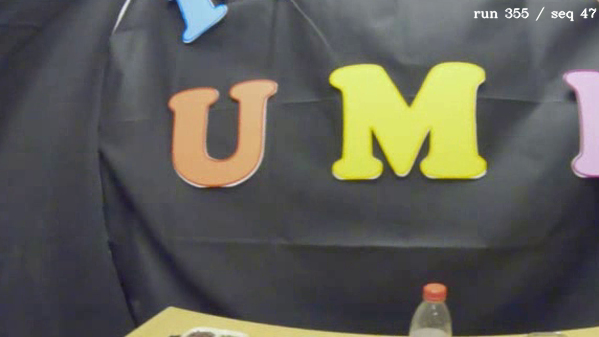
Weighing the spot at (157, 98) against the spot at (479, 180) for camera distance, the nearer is the spot at (479, 180).
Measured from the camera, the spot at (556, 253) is 61 centimeters away.
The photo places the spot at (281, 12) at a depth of 86 centimeters.
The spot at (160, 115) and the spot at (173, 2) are 48 centimeters apart.
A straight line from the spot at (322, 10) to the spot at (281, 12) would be 12 centimeters long.
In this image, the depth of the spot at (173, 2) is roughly 98 centimeters.
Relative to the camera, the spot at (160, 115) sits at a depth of 96 centimeters.
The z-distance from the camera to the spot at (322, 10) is 83 centimeters.
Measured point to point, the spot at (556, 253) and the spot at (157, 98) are 122 centimeters apart.
